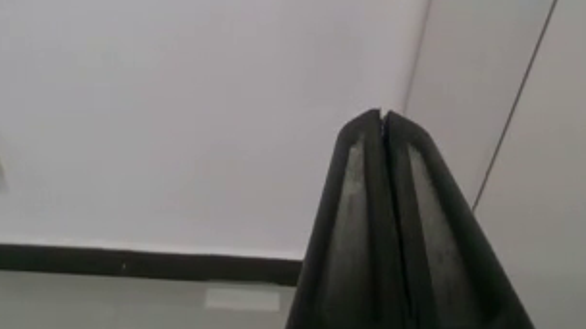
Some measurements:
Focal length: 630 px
Question: Compare pixel 243,268 with pixel 83,43: which one is closer to the camera? Answer in a sentence.
Answer: Pixel 83,43 is closer to the camera.

Question: Between pixel 259,79 and pixel 108,328, which is further from where the shot was taken? Tell me briefly.
Answer: Probably pixel 108,328.

Question: Which has the lower depth value, pixel 168,129 or pixel 577,303? Tell me briefly.
Answer: Pixel 577,303.

Question: please estimate depth for pixel 434,101
Tell me briefly.
Answer: Maybe 595 millimeters.

